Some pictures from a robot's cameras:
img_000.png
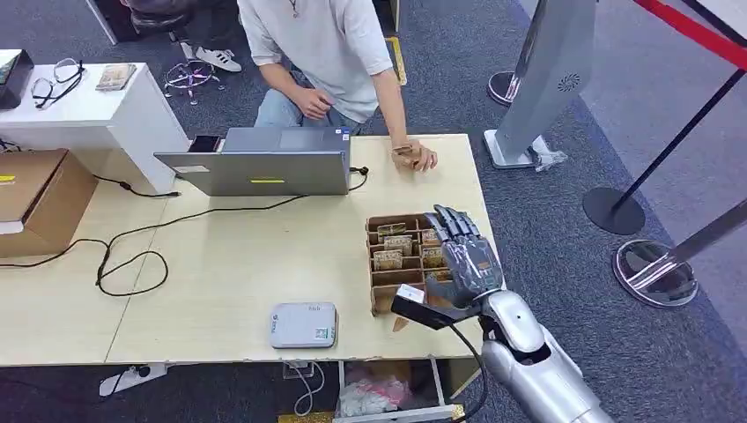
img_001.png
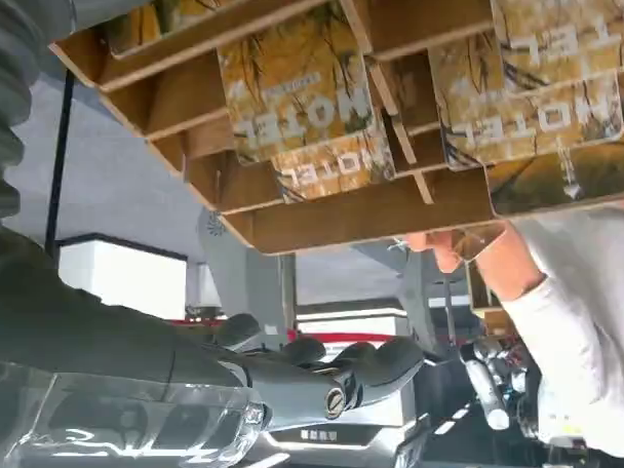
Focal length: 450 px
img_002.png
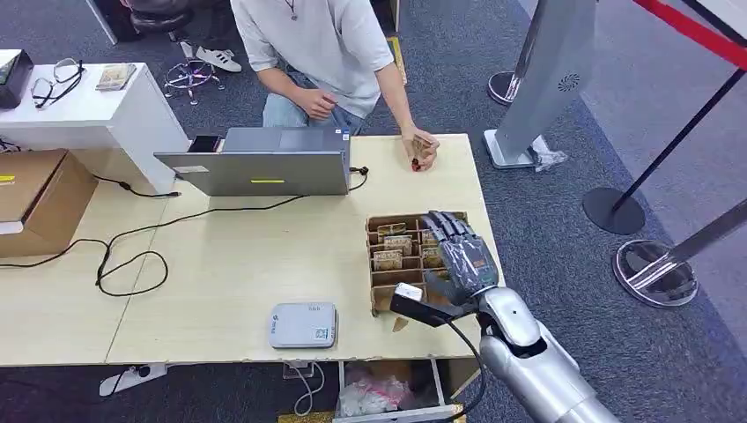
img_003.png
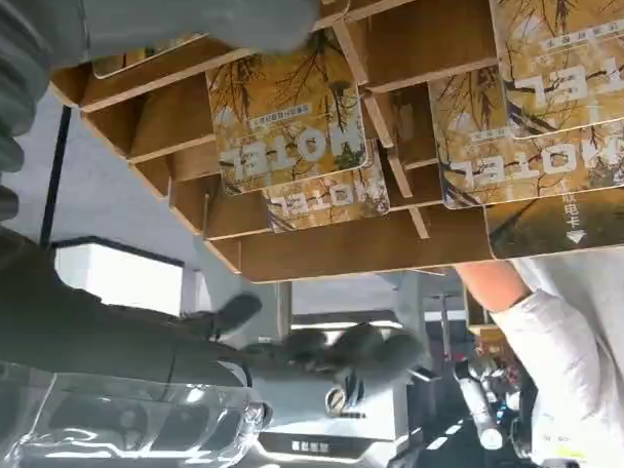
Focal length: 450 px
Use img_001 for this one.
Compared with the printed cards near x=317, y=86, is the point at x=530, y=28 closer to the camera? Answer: Yes.
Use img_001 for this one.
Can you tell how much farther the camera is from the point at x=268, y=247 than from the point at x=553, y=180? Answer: Around 2.9 inches.
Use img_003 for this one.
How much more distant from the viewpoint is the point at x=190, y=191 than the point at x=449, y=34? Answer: Around 2.9 inches.
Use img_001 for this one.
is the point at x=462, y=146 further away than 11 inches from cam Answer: No.
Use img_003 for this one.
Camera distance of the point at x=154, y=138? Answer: Around 6.8 inches.
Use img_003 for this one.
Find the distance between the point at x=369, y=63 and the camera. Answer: Around 5.4 inches.
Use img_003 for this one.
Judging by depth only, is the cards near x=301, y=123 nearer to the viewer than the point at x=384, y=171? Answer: Yes.
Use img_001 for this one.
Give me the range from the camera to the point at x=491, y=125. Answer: Around 5.9 inches.
